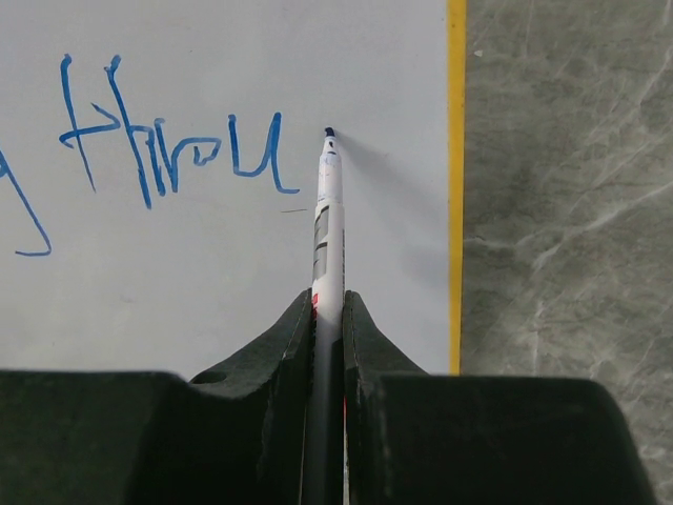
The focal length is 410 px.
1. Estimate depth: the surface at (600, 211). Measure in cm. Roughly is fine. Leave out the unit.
25
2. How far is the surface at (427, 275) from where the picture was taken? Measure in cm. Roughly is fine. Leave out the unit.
20
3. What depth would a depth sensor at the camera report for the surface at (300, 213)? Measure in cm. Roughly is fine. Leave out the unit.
18
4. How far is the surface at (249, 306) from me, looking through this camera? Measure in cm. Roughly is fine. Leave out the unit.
22
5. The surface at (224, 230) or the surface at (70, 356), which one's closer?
surface at (224, 230)
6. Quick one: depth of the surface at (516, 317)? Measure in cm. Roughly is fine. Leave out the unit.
26
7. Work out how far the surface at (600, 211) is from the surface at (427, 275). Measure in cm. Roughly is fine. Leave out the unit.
13
